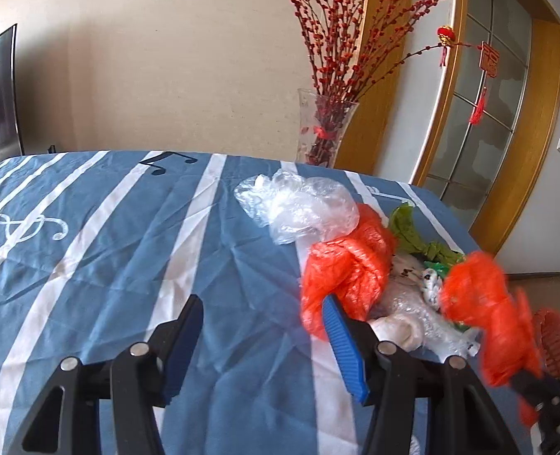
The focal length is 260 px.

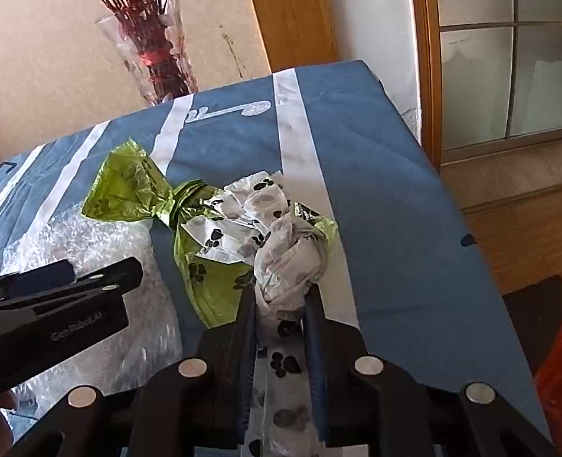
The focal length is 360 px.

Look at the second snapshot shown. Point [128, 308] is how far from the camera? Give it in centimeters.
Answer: 18.8
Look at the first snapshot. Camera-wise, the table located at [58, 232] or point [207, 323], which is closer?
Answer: point [207, 323]
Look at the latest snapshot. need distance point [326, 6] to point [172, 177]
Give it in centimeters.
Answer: 59.9
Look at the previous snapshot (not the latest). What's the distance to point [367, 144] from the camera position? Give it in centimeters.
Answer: 83.5
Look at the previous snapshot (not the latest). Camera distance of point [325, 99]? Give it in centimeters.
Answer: 46.2
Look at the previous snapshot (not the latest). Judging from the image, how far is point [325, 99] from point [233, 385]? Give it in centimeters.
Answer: 49.7
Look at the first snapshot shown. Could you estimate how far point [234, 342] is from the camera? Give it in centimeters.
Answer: 17.6
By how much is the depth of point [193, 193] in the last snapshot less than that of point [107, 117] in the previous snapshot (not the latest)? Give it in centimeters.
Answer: 46.8
